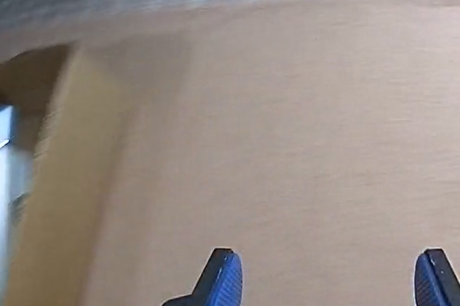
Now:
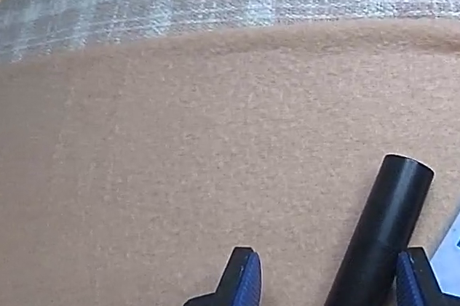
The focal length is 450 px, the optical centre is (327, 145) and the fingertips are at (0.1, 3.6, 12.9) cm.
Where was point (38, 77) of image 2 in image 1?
[277, 13]
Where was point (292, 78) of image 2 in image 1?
out of view
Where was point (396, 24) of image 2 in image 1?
out of view
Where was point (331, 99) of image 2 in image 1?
out of view
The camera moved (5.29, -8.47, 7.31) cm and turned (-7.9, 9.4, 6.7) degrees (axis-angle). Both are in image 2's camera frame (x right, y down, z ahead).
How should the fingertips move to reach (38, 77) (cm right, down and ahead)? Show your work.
Same point in image 1: (277, 13)
Lens distortion: too large to triangulate
Estimated depth: about 19.0 cm
Right of the camera: about -14.4 cm
Down from the camera: about -3.4 cm
From the fingertips = (right, down, depth) - fingertips = (-14.4, -3.4, 19.0) - (0.1, 3.6, 12.9) = (-14.5, -7.0, 6.1) cm
Would the fingertips close on that exact spot? no
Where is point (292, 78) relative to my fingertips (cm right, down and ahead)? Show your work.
Same point in image 1: out of view, so can't triangulate
Estimated depth: about 16.2 cm
Right of the camera = (x - centre x) * depth / focal length = (292 - 327) * 16.2 / 450 = -1.3 cm
Down from the camera = (y - centre y) * depth / focal length = (78 - 145) * 16.2 / 450 = -2.4 cm
From the fingertips = (right, down, depth) - fingertips = (-1.3, -2.4, 16.2) - (0.1, 3.6, 12.9) = (-1.4, -6.0, 3.3) cm
Would the fingertips close on that exact spot? no
